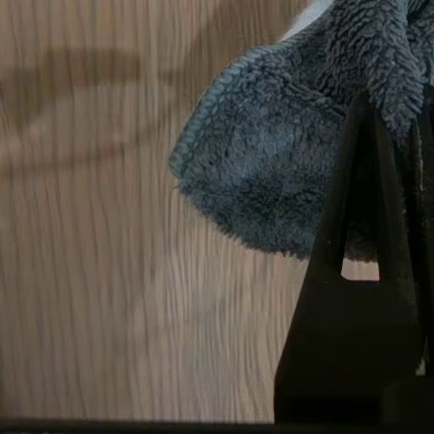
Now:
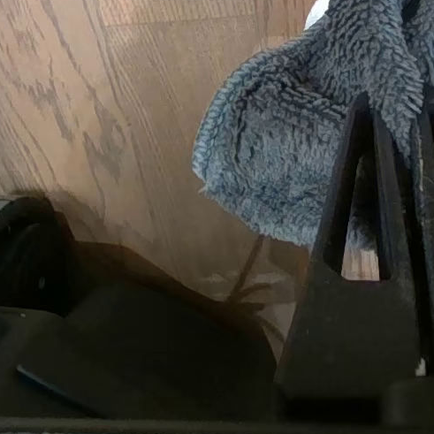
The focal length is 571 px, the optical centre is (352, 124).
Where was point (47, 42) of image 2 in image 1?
out of view
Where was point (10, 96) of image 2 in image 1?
out of view
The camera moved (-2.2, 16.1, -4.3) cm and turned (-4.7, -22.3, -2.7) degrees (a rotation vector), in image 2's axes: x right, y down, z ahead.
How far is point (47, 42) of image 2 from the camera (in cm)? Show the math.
Same point in image 1: out of view, so can't triangulate
Estimated depth: about 45.6 cm
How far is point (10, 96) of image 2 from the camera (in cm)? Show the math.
Same point in image 1: out of view, so can't triangulate
Estimated depth: about 47.8 cm
